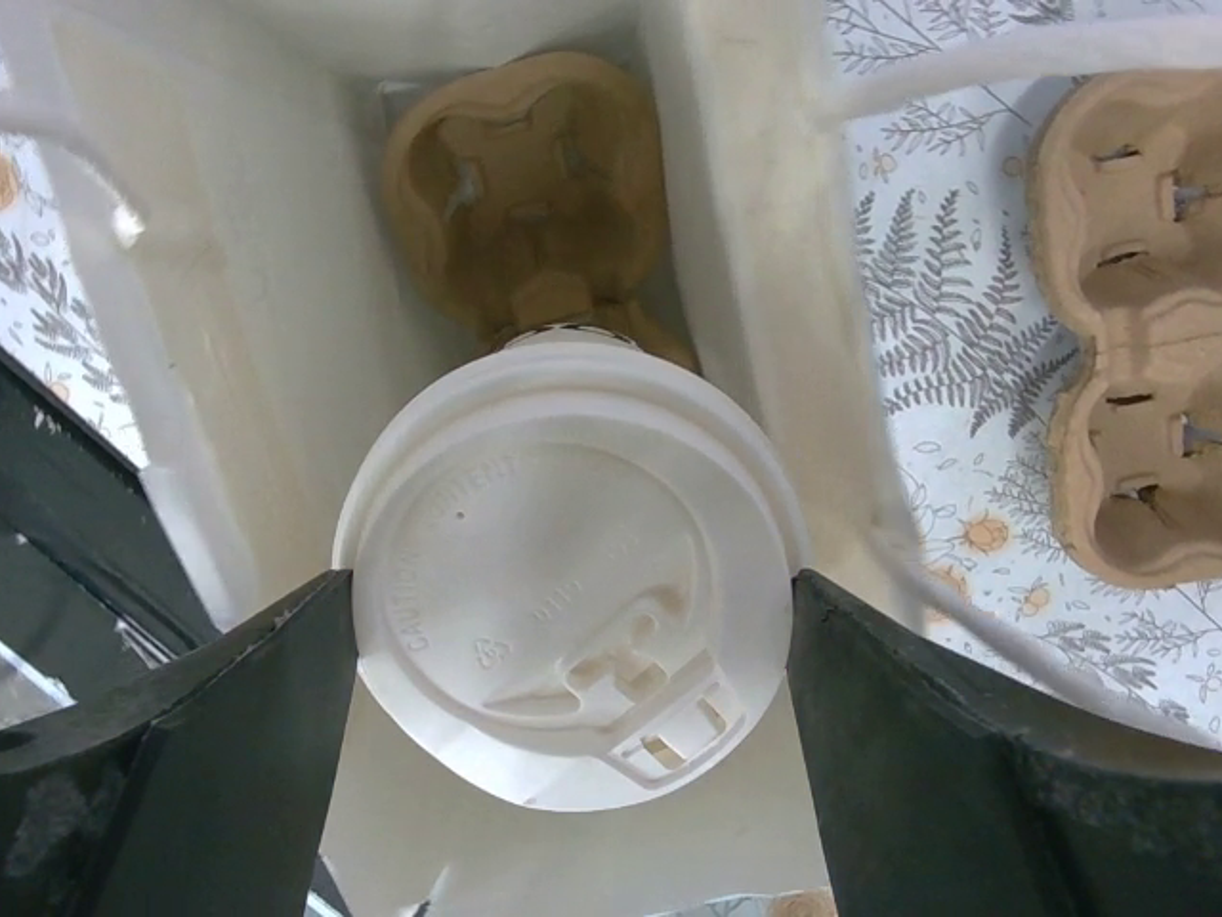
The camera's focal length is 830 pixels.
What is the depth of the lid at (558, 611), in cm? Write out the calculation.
Real size ≈ 8.5 cm
Opposite edges: (520, 803), (612, 346)
Size in the image = √((612 - 520)² + (803 - 346)²) = 466 px
Distance = focal length · real size / size in the image = 830 · 8.5 / 466 = 15.1 cm
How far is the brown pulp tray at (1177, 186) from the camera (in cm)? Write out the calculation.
Real size ≈ 20.6 cm
Opposite edges: (1177, 71), (1177, 581)
Size in the image = 581 - 71 = 510 px
Distance = focal length · real size / size in the image = 830 · 20.6 / 510 = 33.5 cm
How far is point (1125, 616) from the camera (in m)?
0.42
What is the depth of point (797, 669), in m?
0.13
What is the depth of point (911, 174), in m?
0.37
